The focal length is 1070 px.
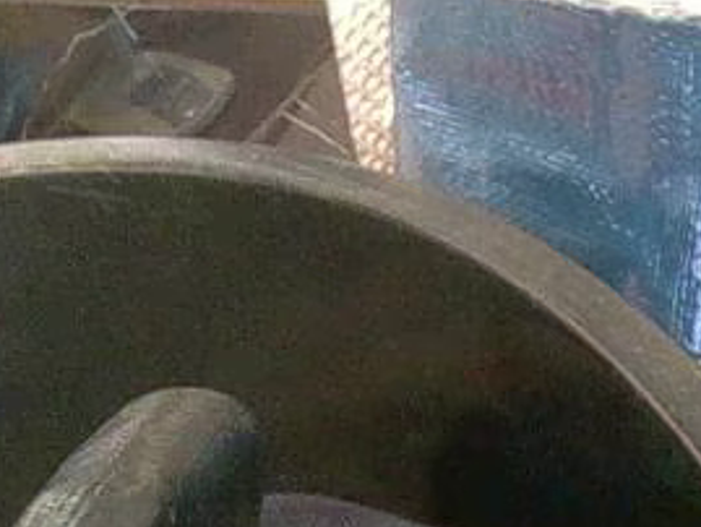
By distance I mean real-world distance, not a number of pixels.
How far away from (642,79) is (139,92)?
1.008ft

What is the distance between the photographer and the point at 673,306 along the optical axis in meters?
0.315

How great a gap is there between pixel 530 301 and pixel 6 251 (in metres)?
0.124

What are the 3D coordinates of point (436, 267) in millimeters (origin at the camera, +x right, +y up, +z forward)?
(15, -1, 184)

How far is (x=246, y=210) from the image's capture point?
0.701ft

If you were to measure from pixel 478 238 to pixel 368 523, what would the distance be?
0.061 metres

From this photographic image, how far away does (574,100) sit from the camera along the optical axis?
29.8 cm

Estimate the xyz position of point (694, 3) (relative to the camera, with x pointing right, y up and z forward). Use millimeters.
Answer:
(81, 61, 243)

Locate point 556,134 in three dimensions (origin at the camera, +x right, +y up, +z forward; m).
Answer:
(0.062, 0.039, 0.312)

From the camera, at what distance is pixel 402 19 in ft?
1.057

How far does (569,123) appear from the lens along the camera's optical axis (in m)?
0.306

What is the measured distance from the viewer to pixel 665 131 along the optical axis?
287 mm

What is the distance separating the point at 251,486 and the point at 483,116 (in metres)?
0.239

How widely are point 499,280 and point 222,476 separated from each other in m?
0.091

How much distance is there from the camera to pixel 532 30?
28.1 centimetres

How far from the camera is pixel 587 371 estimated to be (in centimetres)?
15.5

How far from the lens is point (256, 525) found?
0.104 m
